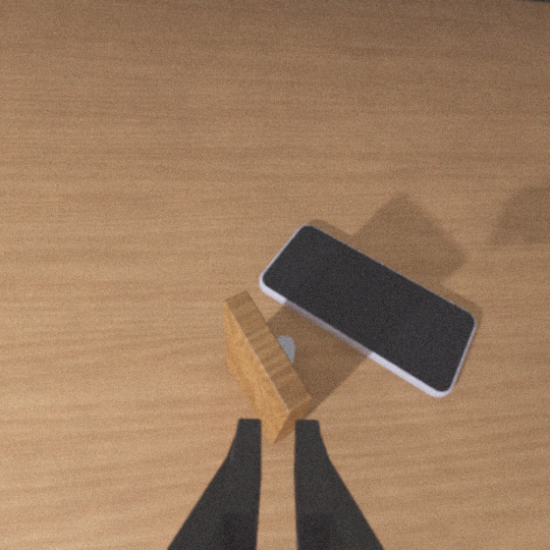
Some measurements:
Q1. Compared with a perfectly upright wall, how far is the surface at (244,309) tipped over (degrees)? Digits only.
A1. 90

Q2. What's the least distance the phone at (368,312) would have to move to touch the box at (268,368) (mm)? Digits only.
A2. 49

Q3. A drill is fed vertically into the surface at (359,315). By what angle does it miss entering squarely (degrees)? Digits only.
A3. 0

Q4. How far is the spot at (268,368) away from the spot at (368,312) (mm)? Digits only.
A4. 137

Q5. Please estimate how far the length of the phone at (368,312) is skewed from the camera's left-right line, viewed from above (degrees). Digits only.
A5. 33

